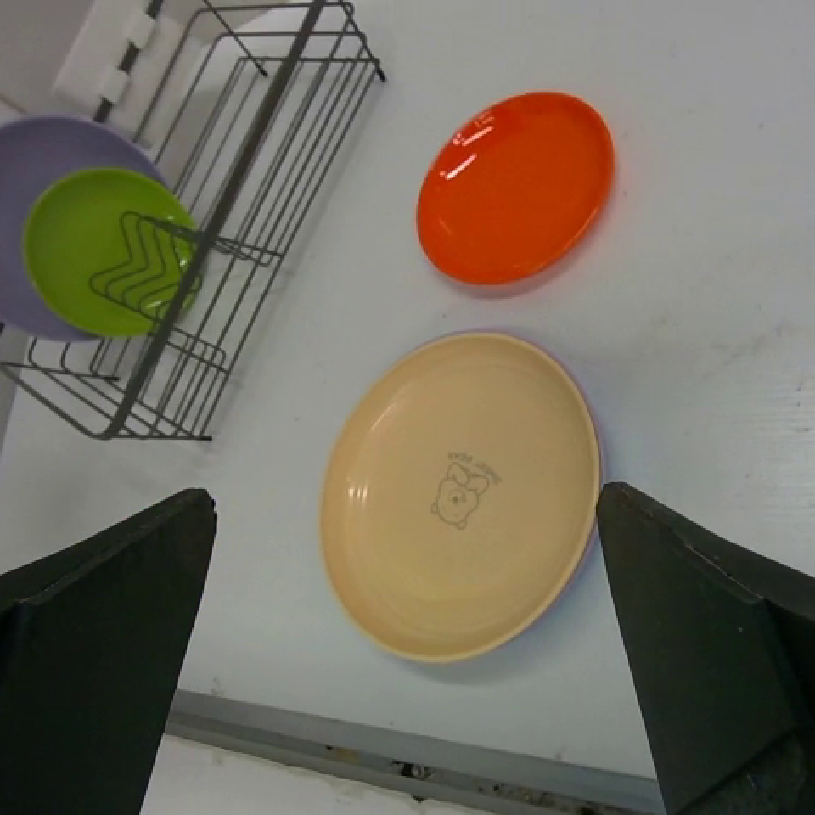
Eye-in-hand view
### Not the length, the width: how wide is the cream-yellow plate at (x=464, y=474)? Give it in m.
approximately 0.197 meters

### closer one? the cream-yellow plate at (x=464, y=474) / the lavender plate at (x=0, y=177)
the cream-yellow plate

